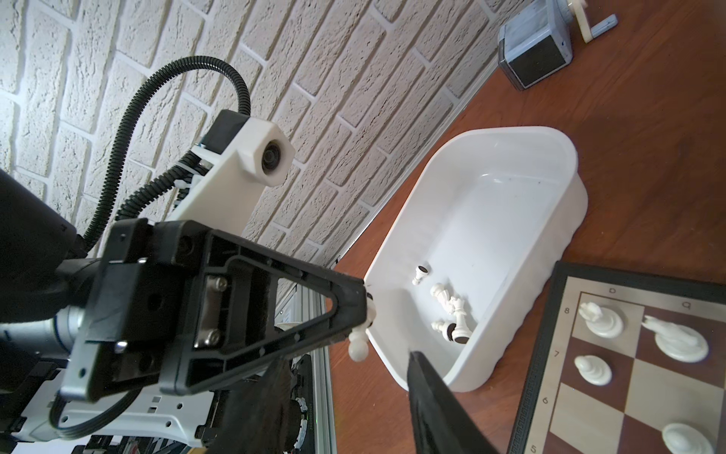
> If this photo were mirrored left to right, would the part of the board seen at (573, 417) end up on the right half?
No
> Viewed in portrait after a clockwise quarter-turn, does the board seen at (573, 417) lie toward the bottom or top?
Bottom
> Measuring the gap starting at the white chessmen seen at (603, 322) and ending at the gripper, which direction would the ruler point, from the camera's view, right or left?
Left
